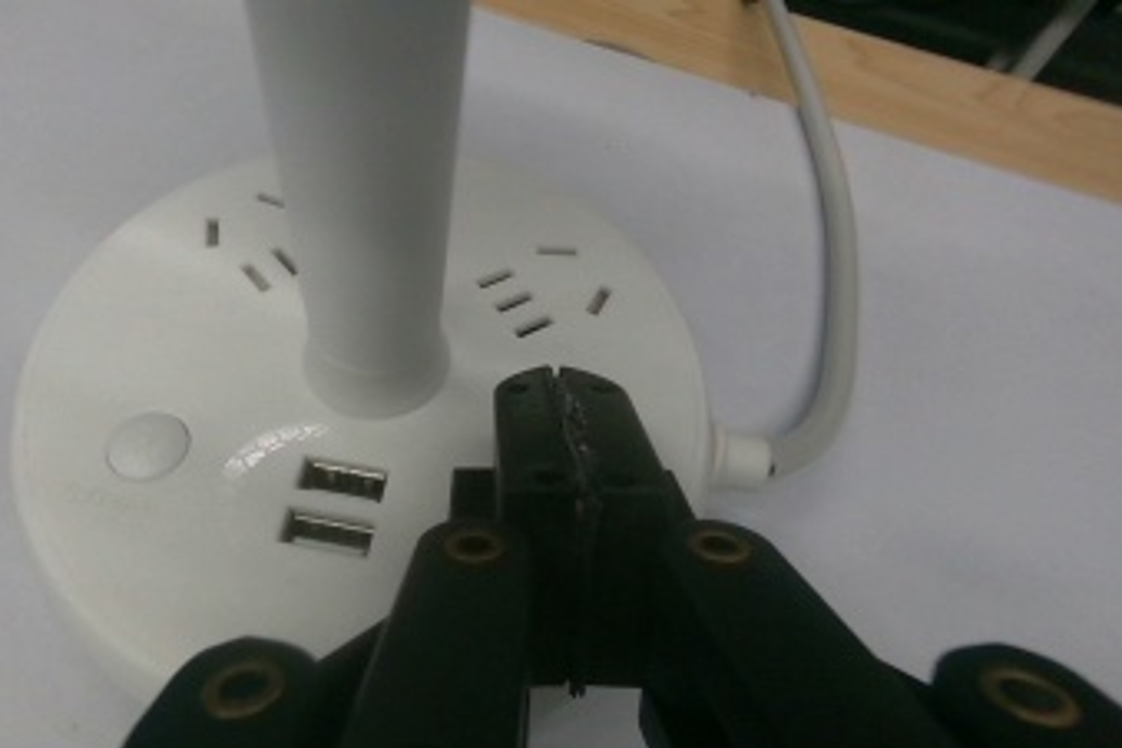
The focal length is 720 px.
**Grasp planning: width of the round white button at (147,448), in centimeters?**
I'd estimate 1.2 centimeters.

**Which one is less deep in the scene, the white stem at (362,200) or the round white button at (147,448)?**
The white stem is closer to the camera.

